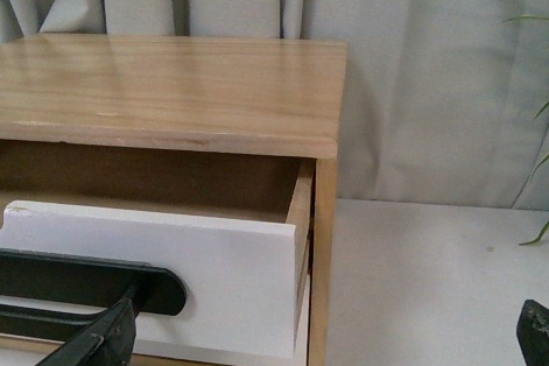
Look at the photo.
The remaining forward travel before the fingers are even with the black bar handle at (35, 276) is 103 millimeters.
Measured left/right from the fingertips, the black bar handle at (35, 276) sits 129 millimeters left.
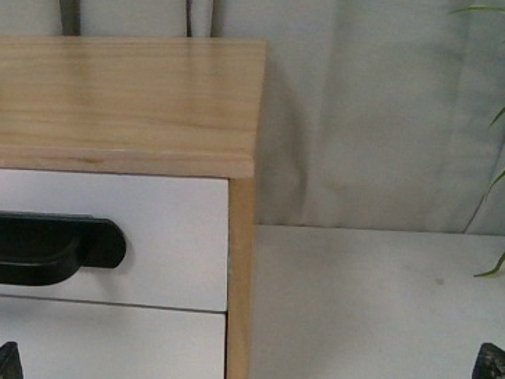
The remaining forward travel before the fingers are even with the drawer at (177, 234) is 164 millimeters.
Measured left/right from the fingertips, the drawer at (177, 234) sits 15 millimeters left.
